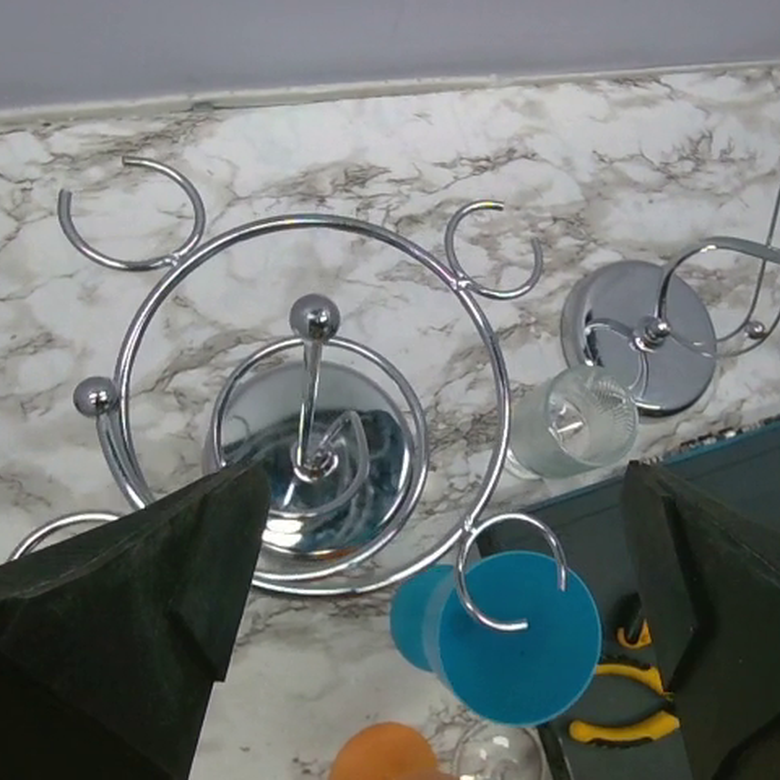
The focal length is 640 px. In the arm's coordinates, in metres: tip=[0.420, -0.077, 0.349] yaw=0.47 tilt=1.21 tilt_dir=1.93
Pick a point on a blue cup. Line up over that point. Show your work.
Blue cup: pixel (519, 678)
Where the gripper would land: (328, 562)
Gap right in the image ≈ 0.093 m
Gap up in the image ≈ -0.064 m
Image right, in the arm's axes = (cos(yaw), sin(yaw)) = (cos(0.47), sin(0.47)) = (0.892, 0.453)
Image up, in the arm's axes = (-sin(yaw), cos(yaw)) = (-0.453, 0.892)
Move = gap right × image right + gap up × image up = 0.093 × (0.892, 0.453) + (-0.064) × (-0.453, 0.892) = (0.112, -0.015) m
Goal = tip + move = (0.420, -0.077) + (0.112, -0.015) = (0.532, -0.092) m
Distance to move = √(0.112² + (-0.015)²) = 0.113 m
Lined up already (within 0.02 m)? 0.113 ≥ 0.02, so no
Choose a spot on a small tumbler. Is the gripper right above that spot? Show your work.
Small tumbler: pixel (576, 423)
Where the gripper would land: (328, 562)
Gap right in the image ≈ 0.161 m
Gap up in the image ≈ 0.096 m
Image right, in the arm's axes = (cos(yaw), sin(yaw)) = (cos(0.47), sin(0.47)) = (0.892, 0.453)
Image up, in the arm's axes = (-sin(yaw), cos(yaw)) = (-0.453, 0.892)
Move = gap right × image right + gap up × image up = 0.161 × (0.892, 0.453) + 0.096 × (-0.453, 0.892) = (0.100, 0.159) m
Goal = tip + move = (0.420, -0.077) + (0.100, 0.159) = (0.520, 0.082) m
Distance to move = √(0.100² + 0.159²) = 0.188 m
Lined up (within 0.02 m)? 0.188 ≥ 0.02, so no
